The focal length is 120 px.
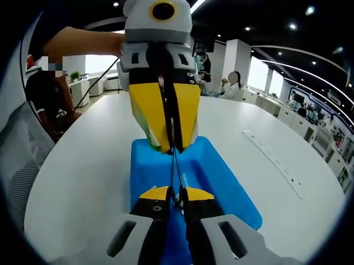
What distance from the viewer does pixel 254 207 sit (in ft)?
0.287

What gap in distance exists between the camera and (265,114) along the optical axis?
664 mm

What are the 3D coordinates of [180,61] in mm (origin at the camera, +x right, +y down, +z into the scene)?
(2, -71, 97)

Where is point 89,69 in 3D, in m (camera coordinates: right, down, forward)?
(-3.341, -2.492, 2.917)

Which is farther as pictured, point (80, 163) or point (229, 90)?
point (229, 90)

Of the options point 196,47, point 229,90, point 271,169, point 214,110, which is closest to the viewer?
point 271,169

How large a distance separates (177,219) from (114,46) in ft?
0.901

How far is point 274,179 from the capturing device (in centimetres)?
18.0

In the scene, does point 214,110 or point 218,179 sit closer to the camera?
point 218,179

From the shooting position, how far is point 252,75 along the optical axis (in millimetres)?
3735

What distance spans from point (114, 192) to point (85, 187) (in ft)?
0.180

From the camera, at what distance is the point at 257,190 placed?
162 mm

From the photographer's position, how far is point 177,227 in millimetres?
110

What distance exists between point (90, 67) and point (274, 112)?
6.336 meters

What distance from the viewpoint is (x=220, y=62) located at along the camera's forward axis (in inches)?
143.10

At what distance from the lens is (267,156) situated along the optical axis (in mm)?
253

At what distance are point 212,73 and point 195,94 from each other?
15.019 feet
